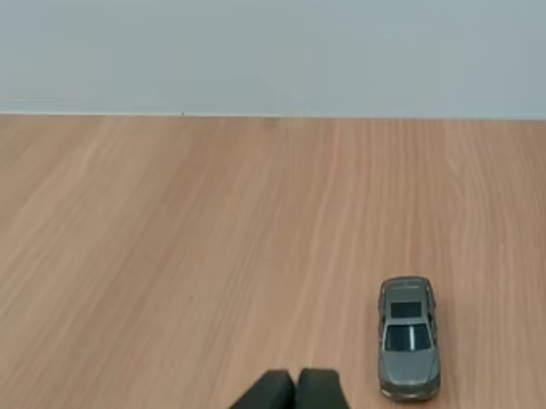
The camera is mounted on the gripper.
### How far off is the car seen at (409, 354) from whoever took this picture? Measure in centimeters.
approx. 27 cm

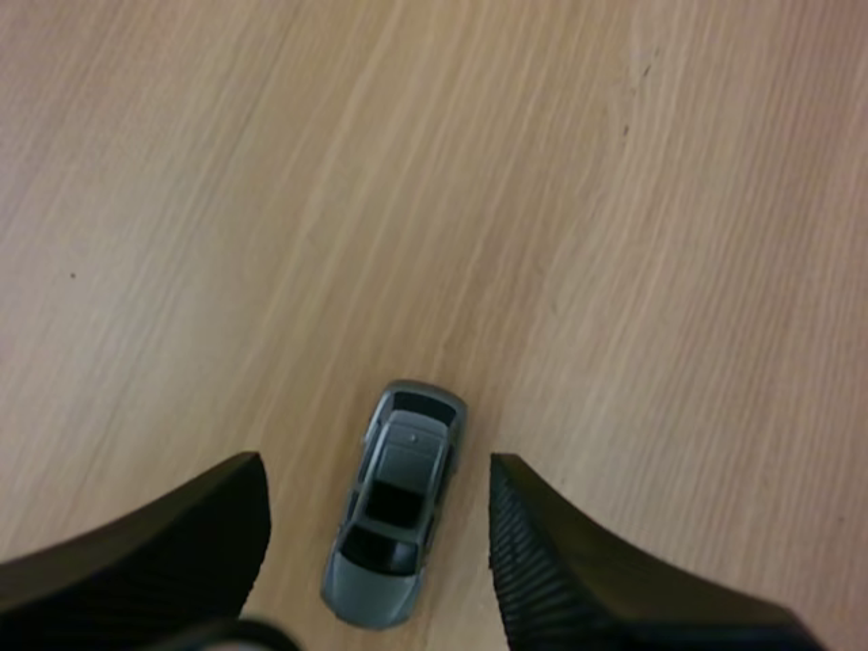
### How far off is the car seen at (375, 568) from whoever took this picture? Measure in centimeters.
approx. 14 cm

